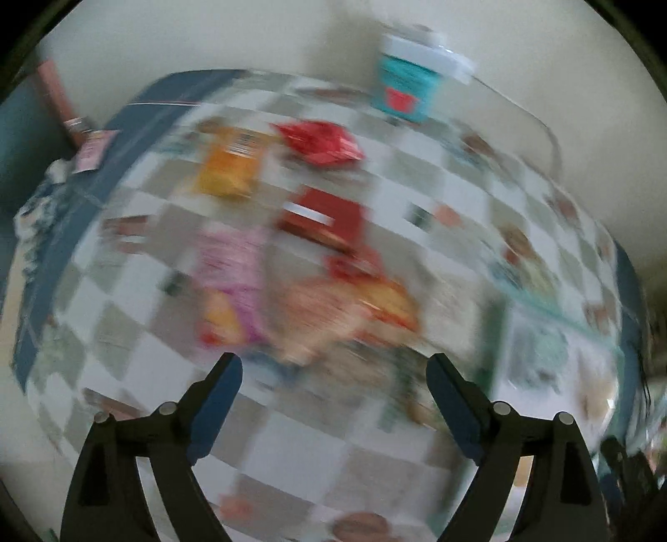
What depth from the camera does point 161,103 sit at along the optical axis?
1.000 feet

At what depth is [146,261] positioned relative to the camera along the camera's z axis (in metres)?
0.202

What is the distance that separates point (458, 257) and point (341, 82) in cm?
34.5

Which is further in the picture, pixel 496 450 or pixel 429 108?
pixel 429 108

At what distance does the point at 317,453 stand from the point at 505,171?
411 mm

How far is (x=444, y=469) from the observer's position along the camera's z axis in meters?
0.159

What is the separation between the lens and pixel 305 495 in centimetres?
14.8

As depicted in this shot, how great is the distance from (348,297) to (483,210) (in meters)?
0.206

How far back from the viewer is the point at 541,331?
176 mm

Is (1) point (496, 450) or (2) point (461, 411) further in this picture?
(2) point (461, 411)

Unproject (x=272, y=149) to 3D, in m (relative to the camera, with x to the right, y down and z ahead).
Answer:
(-0.068, -0.158, 0.258)

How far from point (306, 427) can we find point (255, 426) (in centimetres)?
3.8

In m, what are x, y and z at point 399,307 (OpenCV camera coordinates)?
(0.044, 0.014, 0.166)

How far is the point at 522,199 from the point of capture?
0.873 ft

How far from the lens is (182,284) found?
0.198 meters

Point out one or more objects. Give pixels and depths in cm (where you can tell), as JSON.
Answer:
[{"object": "dark red box", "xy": [329, 219], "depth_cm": 20.0}, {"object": "white plug", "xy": [421, 53]}, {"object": "checked tablecloth", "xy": [467, 183], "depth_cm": 26.2}]

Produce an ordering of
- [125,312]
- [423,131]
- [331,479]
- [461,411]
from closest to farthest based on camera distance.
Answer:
1. [461,411]
2. [331,479]
3. [125,312]
4. [423,131]

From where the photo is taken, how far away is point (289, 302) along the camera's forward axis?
180 millimetres
